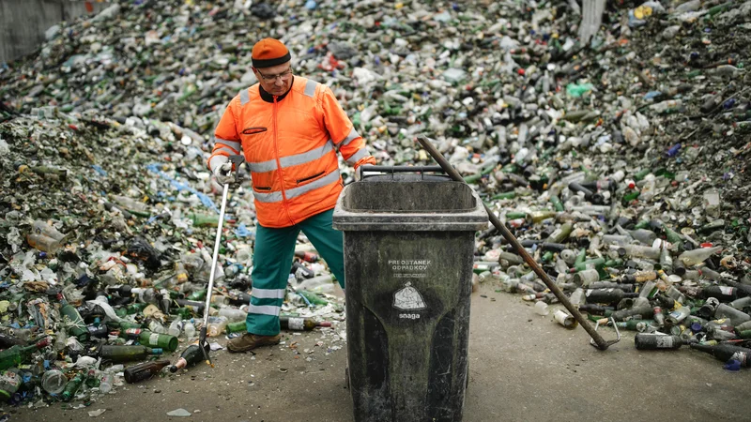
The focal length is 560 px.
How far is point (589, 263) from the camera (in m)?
4.945
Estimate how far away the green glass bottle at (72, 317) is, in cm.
392.5
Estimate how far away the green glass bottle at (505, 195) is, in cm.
677.7
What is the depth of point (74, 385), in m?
3.334
